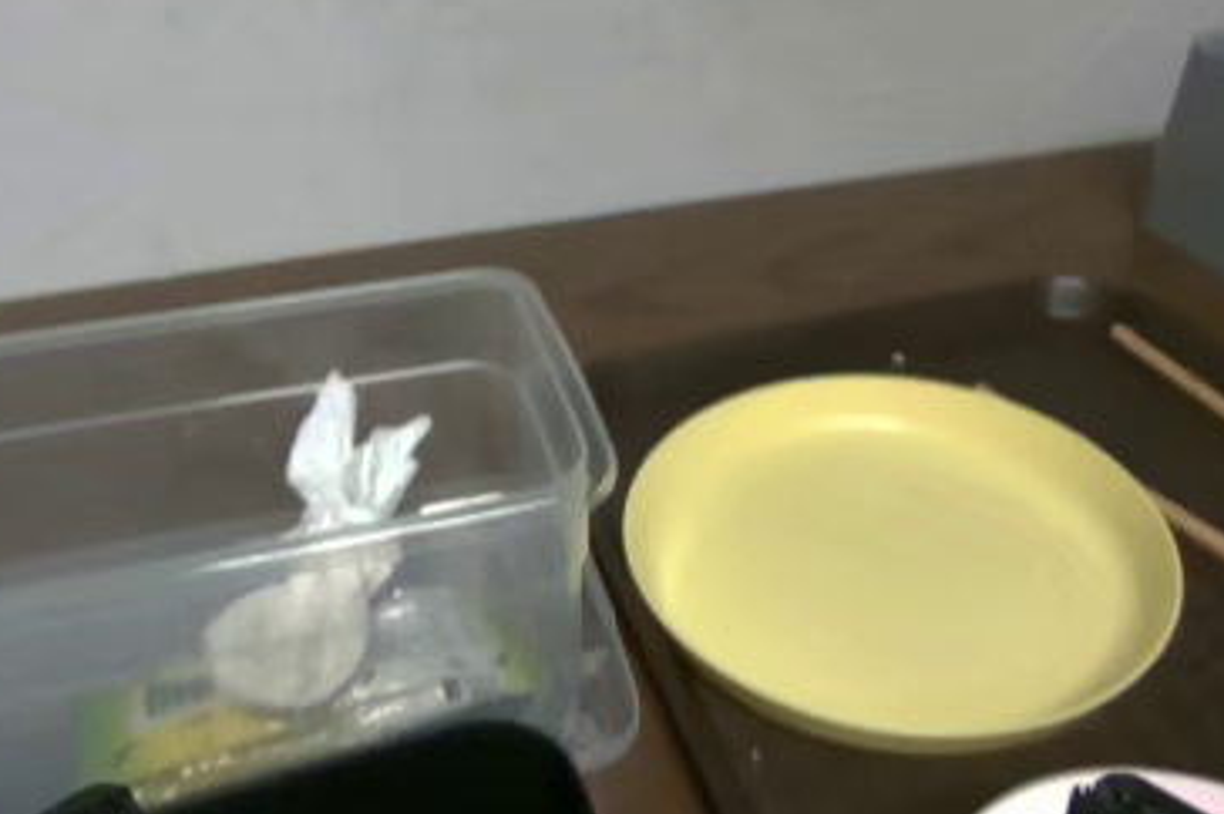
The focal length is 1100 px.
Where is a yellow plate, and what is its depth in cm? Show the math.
Location: (906, 556)
Edges: (633, 565), (1178, 565)
Span in pixels = 1178 - 633 = 545 px
Physical span ≈ 18.0 cm
Depth = focal length × physical span / span in pixels = 1100 × 18.0 / 545 = 36.3 cm
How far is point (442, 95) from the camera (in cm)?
57.8
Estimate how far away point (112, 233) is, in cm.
57.4
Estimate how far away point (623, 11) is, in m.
0.577
